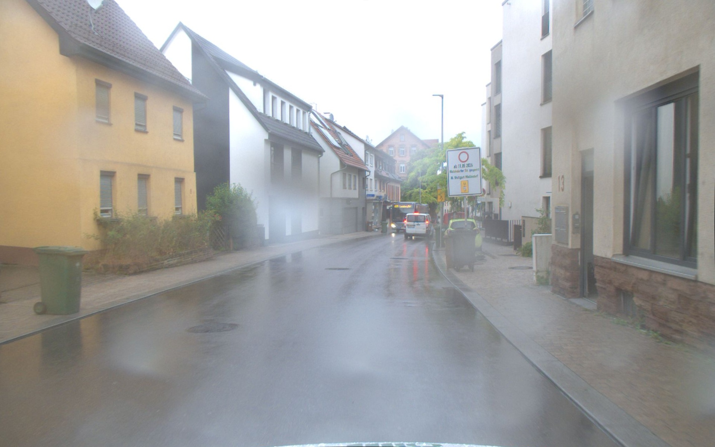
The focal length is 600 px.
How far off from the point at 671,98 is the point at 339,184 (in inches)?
1690

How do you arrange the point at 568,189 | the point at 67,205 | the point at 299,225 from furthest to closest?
the point at 299,225 > the point at 67,205 > the point at 568,189

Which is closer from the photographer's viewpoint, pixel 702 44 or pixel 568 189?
pixel 702 44

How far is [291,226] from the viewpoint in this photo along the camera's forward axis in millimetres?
36094

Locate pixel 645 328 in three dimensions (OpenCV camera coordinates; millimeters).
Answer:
(3766, 1382, 8036)

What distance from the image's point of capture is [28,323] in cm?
905

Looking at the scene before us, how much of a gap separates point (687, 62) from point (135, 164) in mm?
15993

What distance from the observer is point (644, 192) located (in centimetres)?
914

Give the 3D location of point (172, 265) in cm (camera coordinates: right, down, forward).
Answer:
(-600, 136, 1893)

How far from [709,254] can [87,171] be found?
48.6ft

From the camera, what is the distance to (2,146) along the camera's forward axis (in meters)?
16.2

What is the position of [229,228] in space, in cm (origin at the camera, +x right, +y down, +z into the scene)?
(-604, 39, 2723)

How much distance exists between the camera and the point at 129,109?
18482 mm

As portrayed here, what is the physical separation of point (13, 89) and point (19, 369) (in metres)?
7.10

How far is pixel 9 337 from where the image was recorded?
794 cm

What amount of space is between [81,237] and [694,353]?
47.7 feet

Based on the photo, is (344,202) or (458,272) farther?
(344,202)

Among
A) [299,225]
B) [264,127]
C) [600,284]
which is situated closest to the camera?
[600,284]

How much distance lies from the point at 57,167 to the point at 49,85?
2.09 m

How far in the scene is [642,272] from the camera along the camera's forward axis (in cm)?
829

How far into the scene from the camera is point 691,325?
7.10 m

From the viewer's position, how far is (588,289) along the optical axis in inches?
438

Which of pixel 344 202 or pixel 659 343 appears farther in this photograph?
pixel 344 202
